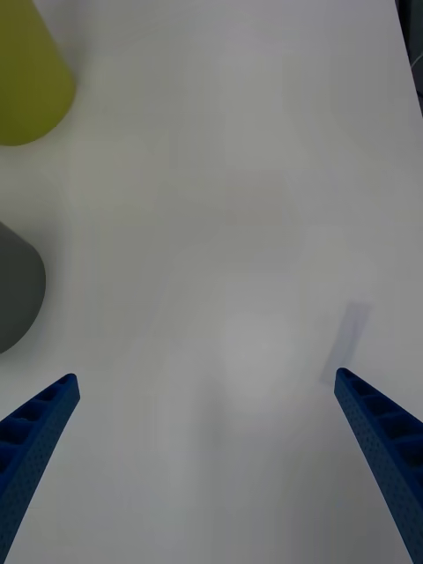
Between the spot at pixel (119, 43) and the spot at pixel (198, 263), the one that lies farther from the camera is the spot at pixel (119, 43).
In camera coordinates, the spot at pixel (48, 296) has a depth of 41 cm.
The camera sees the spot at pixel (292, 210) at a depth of 38 cm.
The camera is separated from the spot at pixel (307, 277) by 36 cm.
